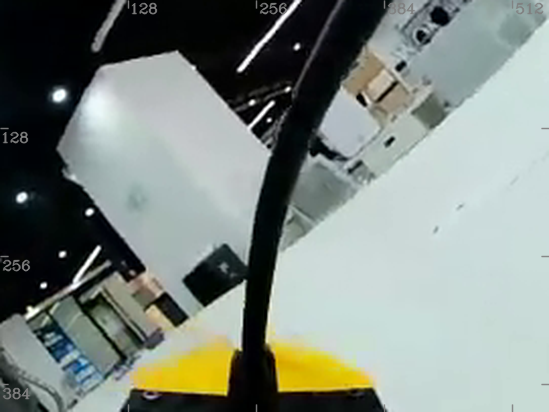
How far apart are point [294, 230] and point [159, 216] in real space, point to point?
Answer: roughly 1.0 m
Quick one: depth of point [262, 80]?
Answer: roughly 5.2 m
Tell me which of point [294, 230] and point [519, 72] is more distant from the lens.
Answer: point [294, 230]
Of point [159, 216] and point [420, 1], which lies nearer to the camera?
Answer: point [159, 216]
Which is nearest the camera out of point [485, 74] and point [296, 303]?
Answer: point [296, 303]
